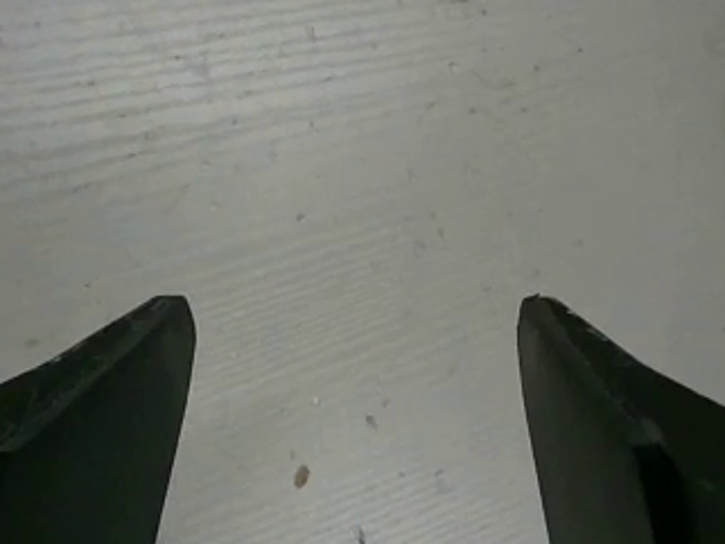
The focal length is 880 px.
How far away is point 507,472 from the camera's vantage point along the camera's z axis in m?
0.268

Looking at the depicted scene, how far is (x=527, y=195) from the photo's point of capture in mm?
272

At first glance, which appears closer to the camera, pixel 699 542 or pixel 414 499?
pixel 699 542

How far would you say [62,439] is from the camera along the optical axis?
0.312 ft

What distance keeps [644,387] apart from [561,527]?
0.028 meters

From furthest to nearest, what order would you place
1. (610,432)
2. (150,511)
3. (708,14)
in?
(708,14)
(150,511)
(610,432)

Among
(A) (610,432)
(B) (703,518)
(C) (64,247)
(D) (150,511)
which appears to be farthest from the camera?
(C) (64,247)

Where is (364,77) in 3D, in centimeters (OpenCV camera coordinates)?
(0.1, -5.6, 25.0)

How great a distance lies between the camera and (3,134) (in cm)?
21.0

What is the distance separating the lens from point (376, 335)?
25.0 cm

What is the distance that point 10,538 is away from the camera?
8.3 centimetres

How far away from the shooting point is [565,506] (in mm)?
114

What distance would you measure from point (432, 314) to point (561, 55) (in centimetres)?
9.5

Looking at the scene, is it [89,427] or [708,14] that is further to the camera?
[708,14]

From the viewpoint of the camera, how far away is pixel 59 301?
8.49 inches

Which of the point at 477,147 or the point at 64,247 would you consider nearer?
the point at 64,247

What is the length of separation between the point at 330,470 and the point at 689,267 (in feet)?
0.474

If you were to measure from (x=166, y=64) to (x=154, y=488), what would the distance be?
0.129 metres

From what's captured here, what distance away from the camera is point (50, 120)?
0.705 ft

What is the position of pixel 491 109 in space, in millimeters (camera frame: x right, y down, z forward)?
(40, -50, 267)

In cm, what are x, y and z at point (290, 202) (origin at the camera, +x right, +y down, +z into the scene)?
(-2.0, -1.9, 24.0)

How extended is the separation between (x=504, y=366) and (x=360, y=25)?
110mm

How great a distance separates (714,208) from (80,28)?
217 mm
